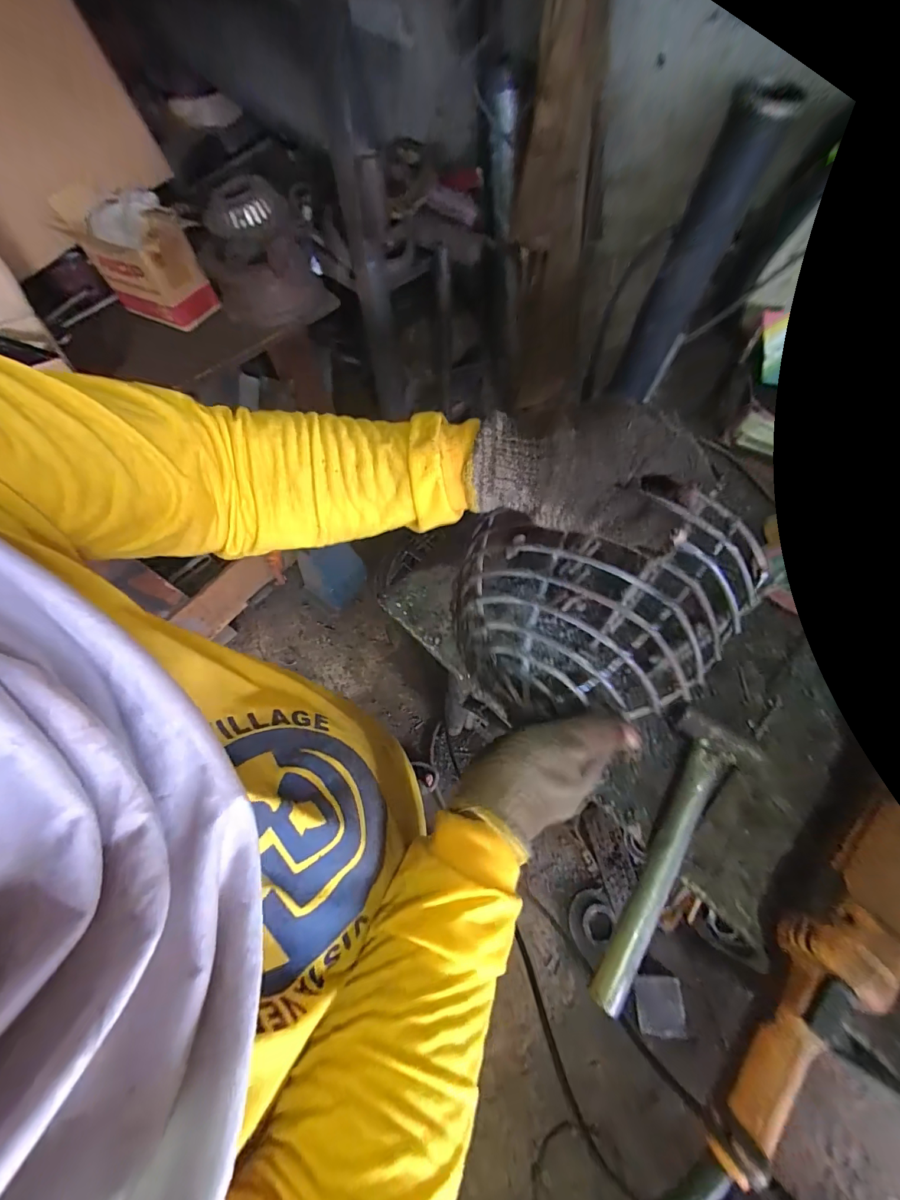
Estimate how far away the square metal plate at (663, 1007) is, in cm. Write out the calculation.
Edge pixels: (661, 975), (661, 1040)
True size parallel to the image plane ≈ 14.4 cm
Size in the image = 1040 − 975 = 65 px
Focal length ≈ 410 px
Distance = focal length × true size / size in the image = 410 × 14.4 / 65 = 90.8 cm
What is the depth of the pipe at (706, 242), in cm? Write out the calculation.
Edge pixels: (776, 83), (617, 397)
True size parallel to the image plane ≈ 37.3 cm
Size in the image = √((776 − 617)² + (397 − 83)²) = 352 px
Distance = focal length × true size / size in the image = 410 × 37.3 / 352 = 43.4 cm
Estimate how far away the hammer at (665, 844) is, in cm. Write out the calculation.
Edge pixels: (734, 734), (590, 996)
True size parallel to the image plane ≈ 24.6 cm
Size in the image = √((734 − 590)² + (996 − 734)²) = 299 px
Distance = focal length × true size / size in the image = 410 × 24.6 / 299 = 33.7 cm
